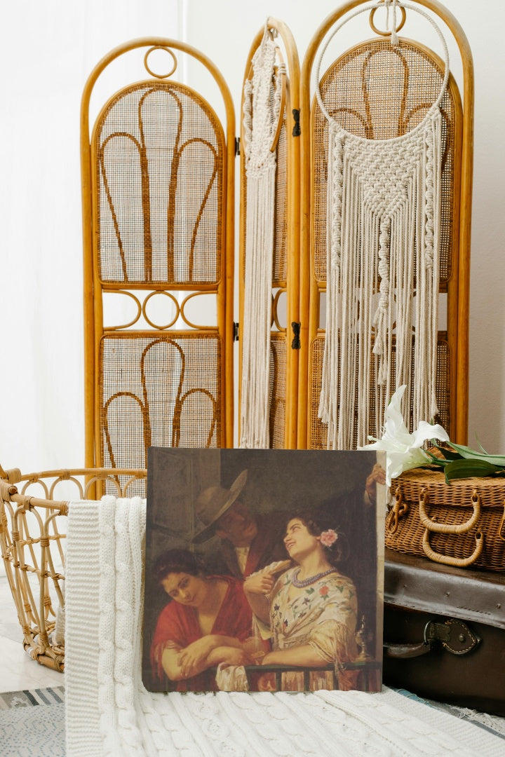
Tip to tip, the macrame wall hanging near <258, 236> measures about 1.14 m.
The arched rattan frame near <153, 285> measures 0.41 m across.
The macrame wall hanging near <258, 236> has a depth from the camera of 3.18 m.
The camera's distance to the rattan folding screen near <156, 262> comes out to 3.30 m.
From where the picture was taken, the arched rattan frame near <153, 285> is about 3.29 m away.
